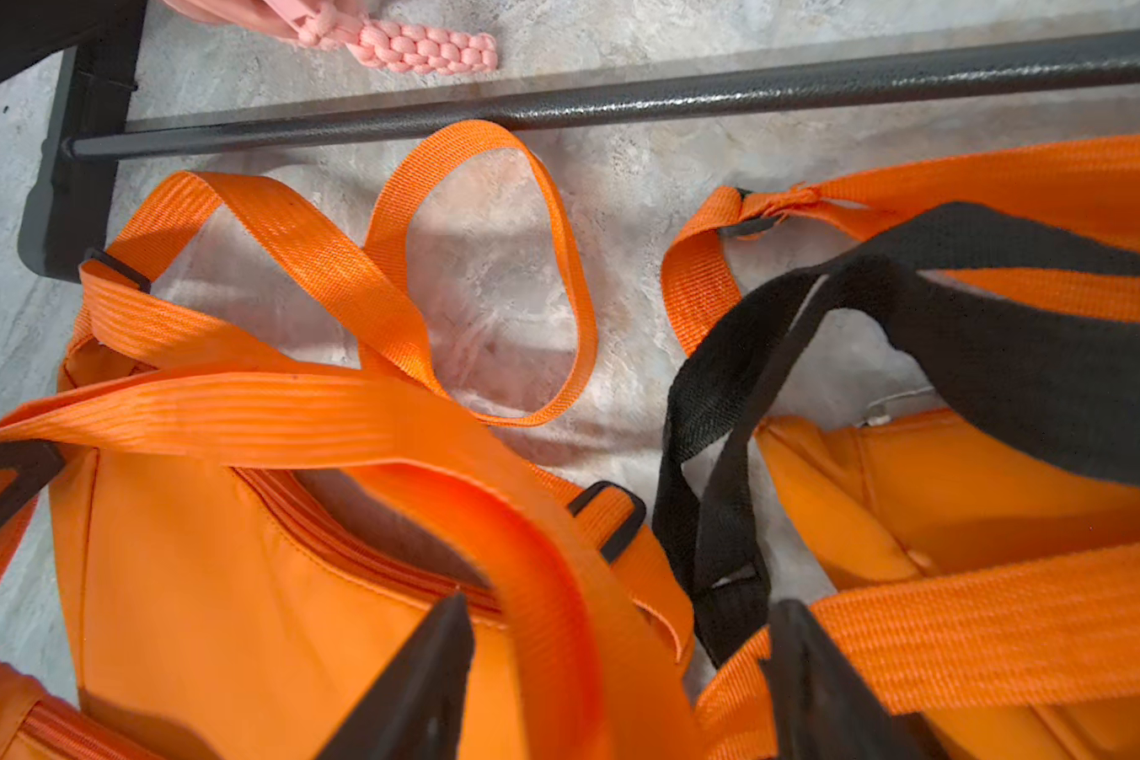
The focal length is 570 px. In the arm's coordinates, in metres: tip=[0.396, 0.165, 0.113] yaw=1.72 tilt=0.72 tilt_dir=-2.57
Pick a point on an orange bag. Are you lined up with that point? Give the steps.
Orange bag: at (1137, 643)
Going straight down, the gripper lands at: (719, 541)
Gap right in the image ≈ 0.093 m
Gap up in the image ≈ -0.010 m
Image right, in the arm's axes = (cos(yaw), sin(yaw)) = (cos(1.72), sin(1.72)) = (-0.149, 0.989)
Image up, in the arm's axes = (-sin(yaw), cos(yaw)) = (-0.989, -0.149)
Move = gap right × image right + gap up × image up = 0.093 × (-0.149, 0.989) + (-0.010) × (-0.989, -0.149) = (-0.004, 0.093) m
Target = tip + move = (0.396, 0.165) + (-0.004, 0.093) = (0.392, 0.258) m
Distance to move = √((-0.004)² + 0.093²) = 0.093 m
Lined up (within 0.02 m)? 0.093 ≥ 0.02, so no
